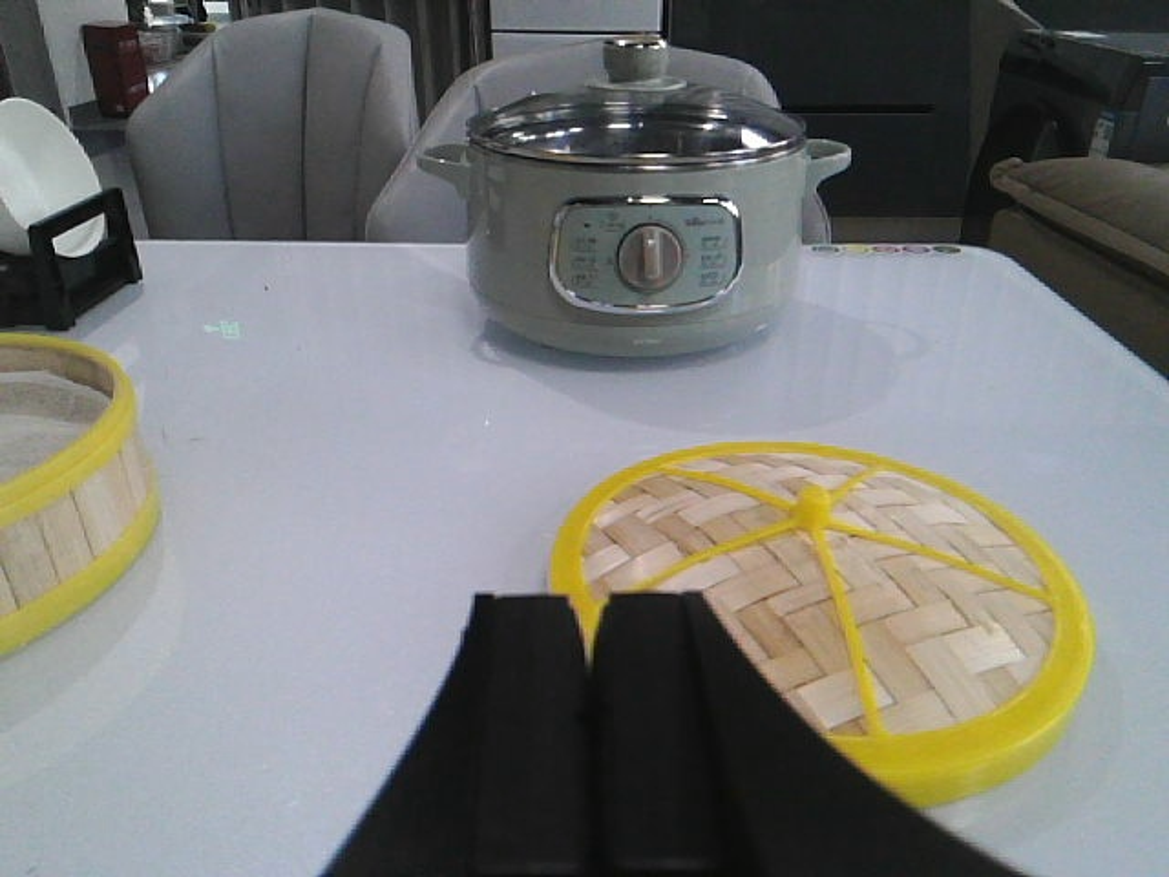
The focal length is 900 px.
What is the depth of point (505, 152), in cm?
57.3
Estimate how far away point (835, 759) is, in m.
0.077
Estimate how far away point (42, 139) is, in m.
0.691
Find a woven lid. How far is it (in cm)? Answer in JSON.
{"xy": [916, 622], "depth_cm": 33.8}
